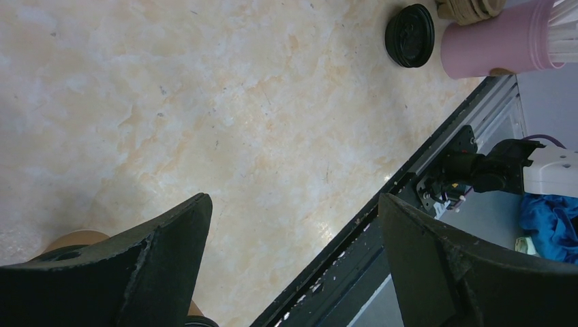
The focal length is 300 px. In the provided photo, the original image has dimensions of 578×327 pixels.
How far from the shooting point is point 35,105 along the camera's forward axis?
0.260 m

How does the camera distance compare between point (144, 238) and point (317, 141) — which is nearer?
point (144, 238)

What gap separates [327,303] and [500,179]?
33.9 cm

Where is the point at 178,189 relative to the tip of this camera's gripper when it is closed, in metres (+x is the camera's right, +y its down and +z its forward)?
(-0.130, 0.010, 0.184)

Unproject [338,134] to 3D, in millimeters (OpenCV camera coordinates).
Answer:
(67, -43, 441)

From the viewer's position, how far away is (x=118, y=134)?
29.6 centimetres

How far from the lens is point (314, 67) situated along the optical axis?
0.404 meters

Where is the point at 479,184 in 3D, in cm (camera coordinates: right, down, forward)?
(31.6, 3.6, 49.8)

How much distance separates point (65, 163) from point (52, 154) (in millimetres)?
13

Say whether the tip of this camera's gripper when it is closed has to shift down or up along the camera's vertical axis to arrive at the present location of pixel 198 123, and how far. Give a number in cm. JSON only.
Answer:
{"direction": "up", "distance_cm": 6.5}

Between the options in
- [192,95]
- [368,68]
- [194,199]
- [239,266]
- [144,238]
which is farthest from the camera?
[368,68]

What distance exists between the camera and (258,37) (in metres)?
0.358

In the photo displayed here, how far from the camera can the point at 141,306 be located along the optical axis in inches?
3.27

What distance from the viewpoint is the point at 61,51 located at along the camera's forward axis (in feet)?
0.867

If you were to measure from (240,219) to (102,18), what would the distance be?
25.9 centimetres

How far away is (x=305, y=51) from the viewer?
39.4 centimetres

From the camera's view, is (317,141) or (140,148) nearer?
(140,148)

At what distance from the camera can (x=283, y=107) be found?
38.8cm

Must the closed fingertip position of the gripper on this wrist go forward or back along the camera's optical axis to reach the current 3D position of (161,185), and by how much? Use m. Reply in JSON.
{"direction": "forward", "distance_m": 0.174}

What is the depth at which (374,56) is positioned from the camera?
457mm

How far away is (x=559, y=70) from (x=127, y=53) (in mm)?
805

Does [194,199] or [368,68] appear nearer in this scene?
[194,199]

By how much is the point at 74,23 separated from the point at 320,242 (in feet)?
1.289

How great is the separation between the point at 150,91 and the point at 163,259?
257 mm

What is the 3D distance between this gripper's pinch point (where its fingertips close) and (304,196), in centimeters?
27.7

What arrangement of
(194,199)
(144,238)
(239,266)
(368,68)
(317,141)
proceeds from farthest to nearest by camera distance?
(368,68) > (317,141) > (239,266) > (194,199) > (144,238)

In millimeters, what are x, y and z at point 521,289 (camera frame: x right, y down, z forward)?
(44, 24, 56)
